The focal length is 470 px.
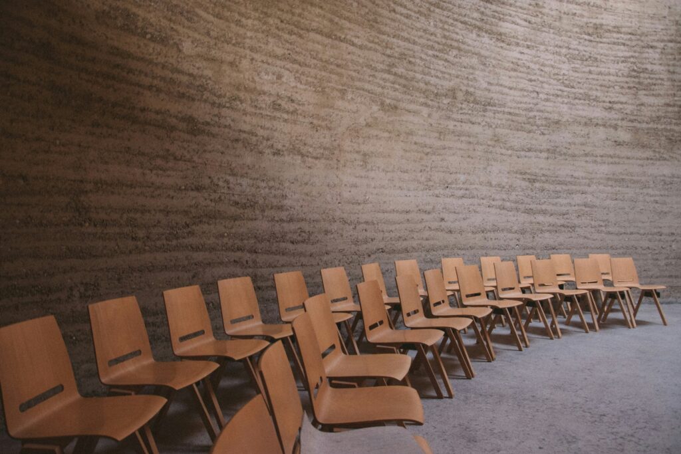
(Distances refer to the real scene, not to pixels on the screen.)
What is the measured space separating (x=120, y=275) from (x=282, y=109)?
2.62 metres

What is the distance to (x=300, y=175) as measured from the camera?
559 cm

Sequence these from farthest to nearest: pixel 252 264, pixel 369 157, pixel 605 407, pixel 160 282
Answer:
1. pixel 369 157
2. pixel 252 264
3. pixel 160 282
4. pixel 605 407

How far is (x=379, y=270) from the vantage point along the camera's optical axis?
5.54 metres

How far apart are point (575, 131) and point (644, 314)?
3.23 m

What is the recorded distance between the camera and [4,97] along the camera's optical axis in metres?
3.41

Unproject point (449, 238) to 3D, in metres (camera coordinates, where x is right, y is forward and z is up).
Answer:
(1.66, 7.15, -0.17)

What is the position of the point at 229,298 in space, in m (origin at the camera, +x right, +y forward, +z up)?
(-0.93, 3.96, -0.60)

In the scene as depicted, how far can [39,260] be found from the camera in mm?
3527

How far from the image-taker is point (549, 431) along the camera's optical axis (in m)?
3.01

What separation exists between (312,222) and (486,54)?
172 inches

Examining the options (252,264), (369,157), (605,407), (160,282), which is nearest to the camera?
(605,407)

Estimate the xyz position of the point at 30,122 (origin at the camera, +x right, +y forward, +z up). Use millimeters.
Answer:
(-2325, 3541, 784)

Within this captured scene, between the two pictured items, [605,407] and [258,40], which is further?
[258,40]

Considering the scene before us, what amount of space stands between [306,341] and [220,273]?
9.20 ft

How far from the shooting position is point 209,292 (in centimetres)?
462

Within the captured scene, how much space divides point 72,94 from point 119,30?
77cm

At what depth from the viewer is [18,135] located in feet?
11.4

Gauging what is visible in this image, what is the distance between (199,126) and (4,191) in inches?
71.0

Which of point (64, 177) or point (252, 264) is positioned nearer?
point (64, 177)

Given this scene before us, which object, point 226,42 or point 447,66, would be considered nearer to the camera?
point 226,42

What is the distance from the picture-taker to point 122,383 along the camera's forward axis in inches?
103

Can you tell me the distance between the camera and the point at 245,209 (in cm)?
499
